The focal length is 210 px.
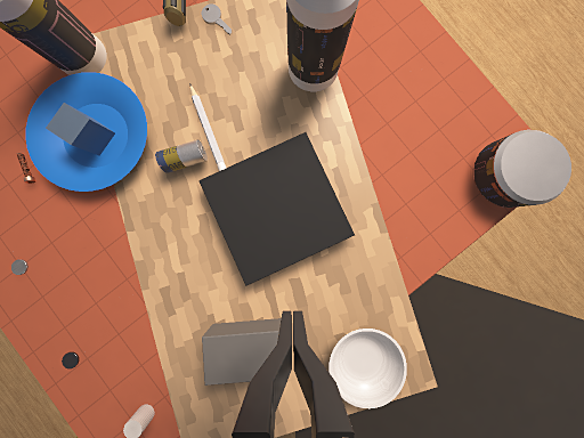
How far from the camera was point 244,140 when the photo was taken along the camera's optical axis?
0.882ft

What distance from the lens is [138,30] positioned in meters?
0.276

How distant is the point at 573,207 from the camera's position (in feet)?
3.299

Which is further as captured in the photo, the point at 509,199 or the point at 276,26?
the point at 276,26

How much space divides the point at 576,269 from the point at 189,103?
1.677 metres

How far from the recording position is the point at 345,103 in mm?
271

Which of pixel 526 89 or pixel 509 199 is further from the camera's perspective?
pixel 526 89

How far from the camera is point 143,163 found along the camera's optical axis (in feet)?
0.878

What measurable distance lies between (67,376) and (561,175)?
61.5 centimetres

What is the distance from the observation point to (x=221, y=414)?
25.4cm

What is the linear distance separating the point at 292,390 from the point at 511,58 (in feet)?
5.451

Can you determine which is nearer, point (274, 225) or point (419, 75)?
point (274, 225)

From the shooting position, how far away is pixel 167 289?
260mm

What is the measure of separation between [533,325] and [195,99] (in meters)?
0.759

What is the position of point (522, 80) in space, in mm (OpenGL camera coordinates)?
(1128, 677, -1034)

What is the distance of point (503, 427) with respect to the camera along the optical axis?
35.4 centimetres

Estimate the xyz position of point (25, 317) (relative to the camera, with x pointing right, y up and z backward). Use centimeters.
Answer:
(-32.7, -12.1, -26.0)
